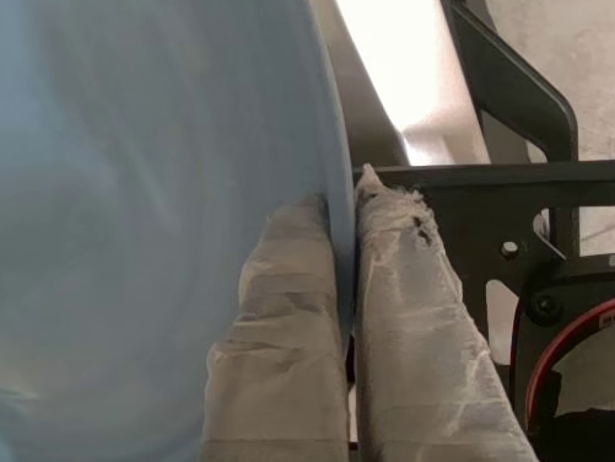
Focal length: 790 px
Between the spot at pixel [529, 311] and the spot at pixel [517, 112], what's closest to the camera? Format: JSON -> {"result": "spot at pixel [529, 311]"}
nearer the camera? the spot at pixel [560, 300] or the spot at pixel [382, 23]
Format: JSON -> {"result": "spot at pixel [560, 300]"}
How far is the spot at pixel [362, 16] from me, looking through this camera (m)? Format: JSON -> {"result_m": 0.470}
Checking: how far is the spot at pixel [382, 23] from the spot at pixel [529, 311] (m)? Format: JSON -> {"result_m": 0.265}
